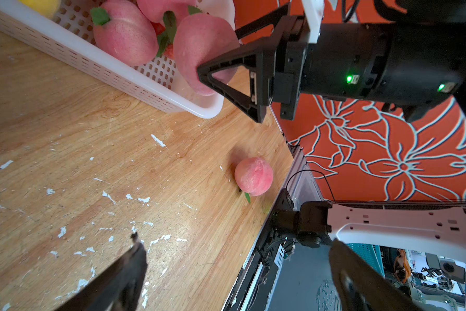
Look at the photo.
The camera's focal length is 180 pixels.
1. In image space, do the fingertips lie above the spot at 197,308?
yes
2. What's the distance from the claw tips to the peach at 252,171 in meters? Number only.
0.263
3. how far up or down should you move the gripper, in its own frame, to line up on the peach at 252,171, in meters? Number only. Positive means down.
0.105
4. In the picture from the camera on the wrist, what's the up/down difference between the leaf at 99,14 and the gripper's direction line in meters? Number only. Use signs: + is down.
-0.129
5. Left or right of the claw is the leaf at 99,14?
left
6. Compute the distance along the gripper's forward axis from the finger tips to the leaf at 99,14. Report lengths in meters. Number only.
0.184
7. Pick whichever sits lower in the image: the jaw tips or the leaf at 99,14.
the jaw tips
